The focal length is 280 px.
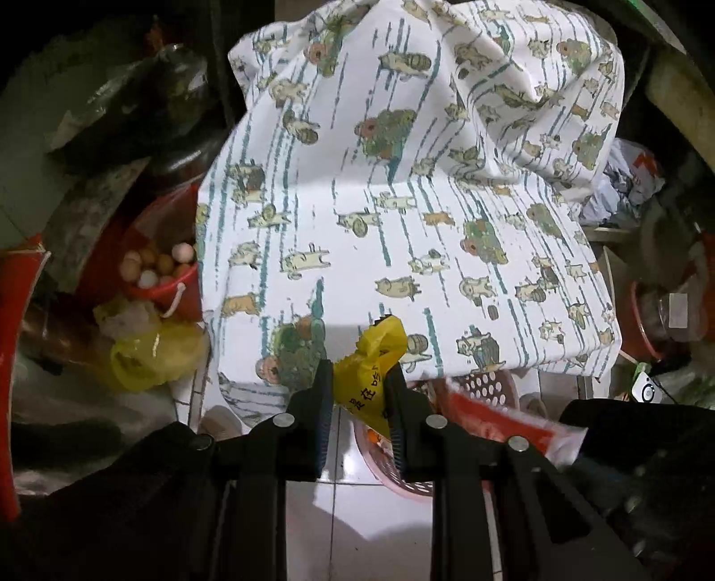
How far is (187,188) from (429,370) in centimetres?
46.2

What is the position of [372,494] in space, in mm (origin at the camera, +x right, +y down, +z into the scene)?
(33, 396, 451)

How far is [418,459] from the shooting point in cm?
6.4

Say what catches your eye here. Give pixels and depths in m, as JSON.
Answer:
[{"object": "pink basket", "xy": [484, 386], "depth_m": 0.401}, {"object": "yellow wrapper", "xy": [368, 373], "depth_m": 0.101}, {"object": "patterned cloth", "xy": [402, 201], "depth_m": 0.337}]

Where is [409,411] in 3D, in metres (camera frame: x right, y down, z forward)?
(0.017, 0.037, 0.083)

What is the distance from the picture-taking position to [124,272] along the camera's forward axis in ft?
1.102

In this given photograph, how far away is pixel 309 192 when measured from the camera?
1.072 feet

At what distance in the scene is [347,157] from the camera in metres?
0.293

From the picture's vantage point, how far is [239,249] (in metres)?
0.281

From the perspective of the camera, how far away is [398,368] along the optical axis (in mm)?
109

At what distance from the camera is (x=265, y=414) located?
1.068 ft

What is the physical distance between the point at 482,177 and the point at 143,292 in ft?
1.848

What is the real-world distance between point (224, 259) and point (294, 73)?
0.220 meters

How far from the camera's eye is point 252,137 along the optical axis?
253 millimetres

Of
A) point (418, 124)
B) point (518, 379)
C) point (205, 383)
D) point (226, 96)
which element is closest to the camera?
point (418, 124)

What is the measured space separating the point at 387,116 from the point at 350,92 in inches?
1.99

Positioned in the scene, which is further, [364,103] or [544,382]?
[544,382]

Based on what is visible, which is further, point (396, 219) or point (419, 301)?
point (396, 219)
